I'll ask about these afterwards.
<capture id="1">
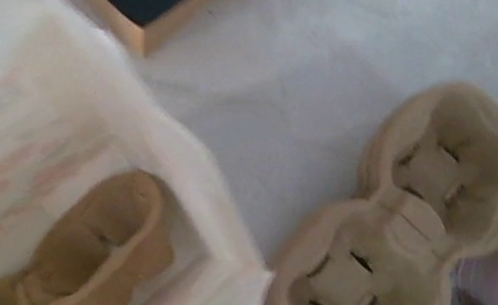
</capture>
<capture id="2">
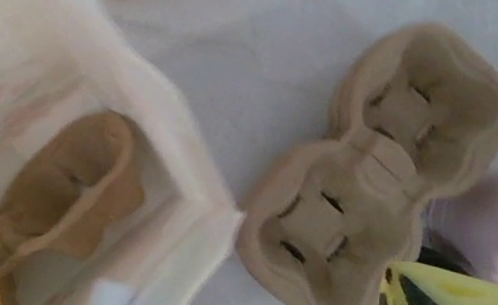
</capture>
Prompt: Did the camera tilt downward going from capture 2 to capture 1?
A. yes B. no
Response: B

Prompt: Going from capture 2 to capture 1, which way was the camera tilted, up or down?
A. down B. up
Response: B

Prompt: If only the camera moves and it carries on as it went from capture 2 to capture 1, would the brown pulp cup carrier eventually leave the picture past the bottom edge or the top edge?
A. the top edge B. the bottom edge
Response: B

